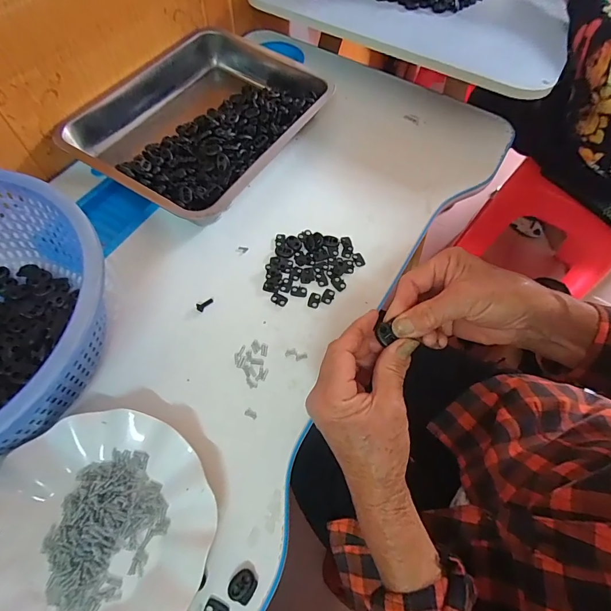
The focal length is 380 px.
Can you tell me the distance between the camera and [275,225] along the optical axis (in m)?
0.45

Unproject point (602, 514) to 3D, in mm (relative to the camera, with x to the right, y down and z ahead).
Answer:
(204, 144, 258)

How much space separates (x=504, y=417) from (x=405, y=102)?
0.47m

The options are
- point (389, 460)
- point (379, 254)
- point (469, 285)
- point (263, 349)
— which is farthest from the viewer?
point (379, 254)

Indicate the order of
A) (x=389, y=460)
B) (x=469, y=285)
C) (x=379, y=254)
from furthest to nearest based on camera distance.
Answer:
1. (x=379, y=254)
2. (x=469, y=285)
3. (x=389, y=460)

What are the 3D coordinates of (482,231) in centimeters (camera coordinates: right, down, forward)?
(44.0, -18.3, 93.3)

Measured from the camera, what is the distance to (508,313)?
28.2 cm

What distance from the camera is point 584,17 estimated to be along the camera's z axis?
590 mm

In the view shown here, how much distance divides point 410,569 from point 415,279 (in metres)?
0.21

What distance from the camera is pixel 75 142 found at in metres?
0.46

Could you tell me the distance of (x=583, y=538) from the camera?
9.84 inches

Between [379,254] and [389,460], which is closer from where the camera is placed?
[389,460]

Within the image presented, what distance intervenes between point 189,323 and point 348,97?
0.43 meters

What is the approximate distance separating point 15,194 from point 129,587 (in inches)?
13.91

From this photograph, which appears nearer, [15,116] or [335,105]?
[15,116]

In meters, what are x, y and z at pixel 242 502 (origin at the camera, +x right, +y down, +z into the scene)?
(-0.054, 0.166, 0.317)

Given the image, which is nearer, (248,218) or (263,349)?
(263,349)

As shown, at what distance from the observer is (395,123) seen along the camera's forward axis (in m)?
0.57

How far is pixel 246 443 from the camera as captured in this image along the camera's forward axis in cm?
33.7

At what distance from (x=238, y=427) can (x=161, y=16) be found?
539 millimetres

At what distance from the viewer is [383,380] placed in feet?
0.93

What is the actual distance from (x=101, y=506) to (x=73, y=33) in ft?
1.61

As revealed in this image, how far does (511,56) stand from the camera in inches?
23.56
